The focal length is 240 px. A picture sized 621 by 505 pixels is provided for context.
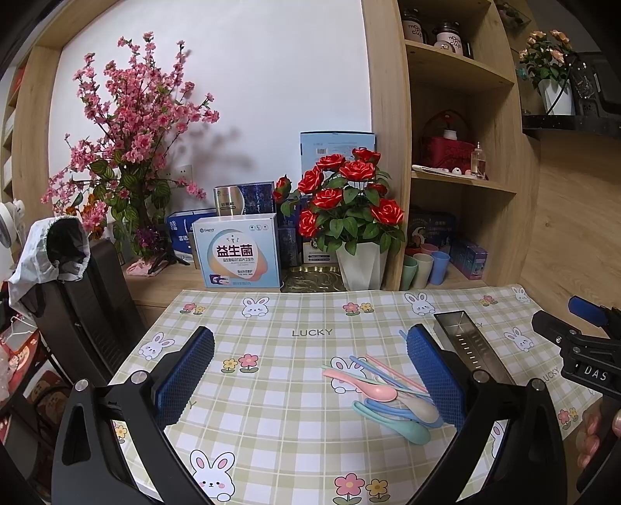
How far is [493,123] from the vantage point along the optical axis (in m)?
0.559

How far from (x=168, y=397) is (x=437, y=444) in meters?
0.397

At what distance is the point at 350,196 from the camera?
1.677 ft

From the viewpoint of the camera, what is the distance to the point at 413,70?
1.818 feet

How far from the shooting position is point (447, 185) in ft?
2.840

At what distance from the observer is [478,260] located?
28.59 inches

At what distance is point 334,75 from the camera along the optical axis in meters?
0.727

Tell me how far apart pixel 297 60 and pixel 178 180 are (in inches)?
27.47

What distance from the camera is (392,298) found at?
0.640m

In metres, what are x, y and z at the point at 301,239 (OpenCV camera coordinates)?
(-0.027, -0.070, 0.898)

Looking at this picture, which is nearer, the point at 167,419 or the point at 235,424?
the point at 167,419

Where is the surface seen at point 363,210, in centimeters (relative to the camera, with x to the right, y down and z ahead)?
(13.1, -11.5, 55.8)

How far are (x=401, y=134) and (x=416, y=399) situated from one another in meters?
0.600

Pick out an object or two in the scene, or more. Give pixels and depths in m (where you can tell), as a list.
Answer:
- black chair (85,295)
- tray (465,342): 0.453 m

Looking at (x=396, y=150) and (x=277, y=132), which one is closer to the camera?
(x=396, y=150)

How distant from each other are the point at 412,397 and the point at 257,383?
0.946 feet

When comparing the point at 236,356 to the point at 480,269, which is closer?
the point at 236,356

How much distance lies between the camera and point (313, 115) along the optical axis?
0.803 meters
